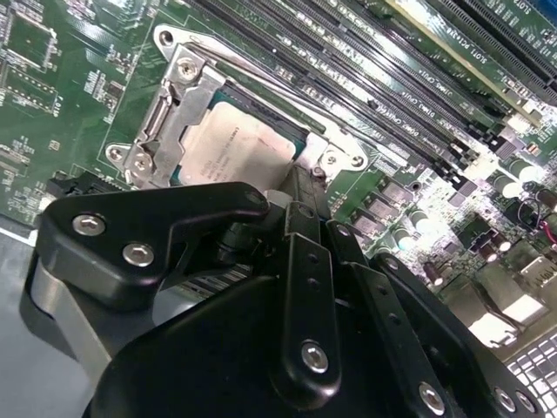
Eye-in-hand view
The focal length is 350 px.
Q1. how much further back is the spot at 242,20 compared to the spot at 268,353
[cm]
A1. 6.1 centimetres

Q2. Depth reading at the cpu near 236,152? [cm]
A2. 14.8 centimetres

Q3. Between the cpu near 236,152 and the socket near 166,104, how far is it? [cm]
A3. 3.4 centimetres

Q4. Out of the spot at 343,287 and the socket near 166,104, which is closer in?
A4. the spot at 343,287

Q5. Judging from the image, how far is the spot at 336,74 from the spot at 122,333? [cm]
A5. 11.9 centimetres

